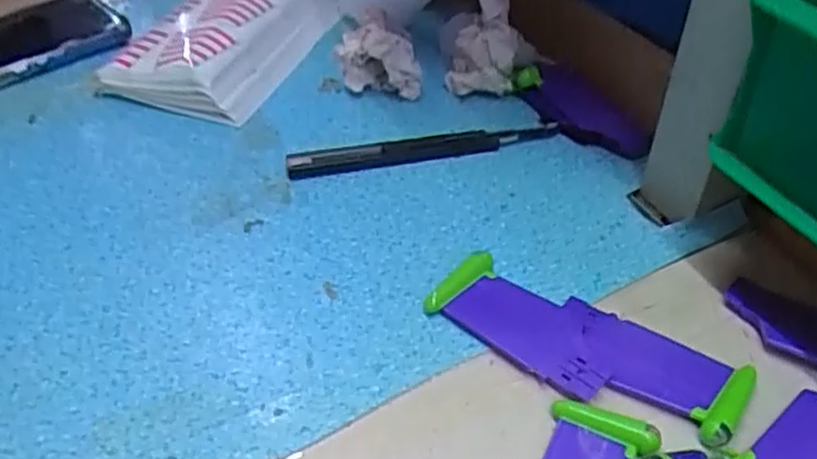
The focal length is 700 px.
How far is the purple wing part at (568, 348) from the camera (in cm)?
31.5
